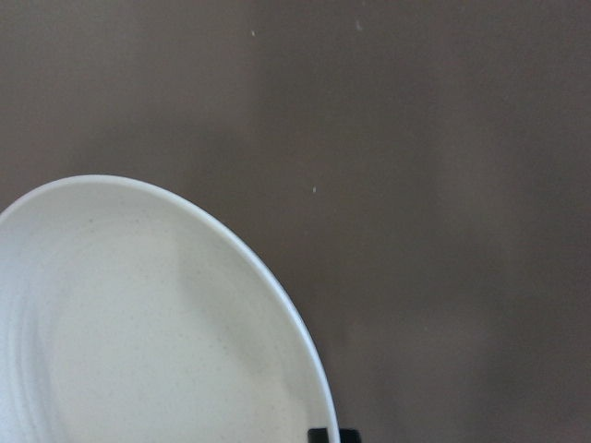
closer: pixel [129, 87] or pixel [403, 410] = pixel [403, 410]
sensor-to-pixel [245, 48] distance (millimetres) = 209
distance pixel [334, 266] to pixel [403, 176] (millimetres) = 53
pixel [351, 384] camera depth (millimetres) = 208
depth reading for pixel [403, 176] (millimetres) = 185
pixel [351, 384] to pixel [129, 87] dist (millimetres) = 200
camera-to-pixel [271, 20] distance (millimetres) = 201
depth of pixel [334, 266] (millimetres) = 204
